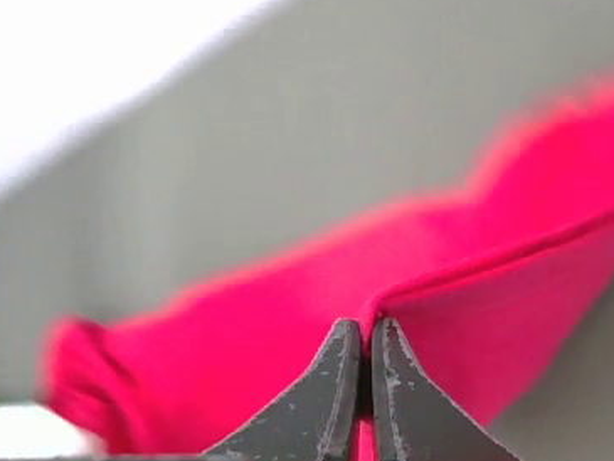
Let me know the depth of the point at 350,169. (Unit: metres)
About 0.484 m from the camera.
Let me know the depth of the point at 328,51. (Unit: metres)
About 0.524 m from the camera.
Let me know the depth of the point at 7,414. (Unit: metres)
About 0.711 m from the camera.
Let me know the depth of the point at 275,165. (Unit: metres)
About 0.542 m from the camera.
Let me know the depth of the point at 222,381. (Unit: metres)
About 0.494 m from the camera.
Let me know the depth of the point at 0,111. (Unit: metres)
About 0.744 m from the camera.
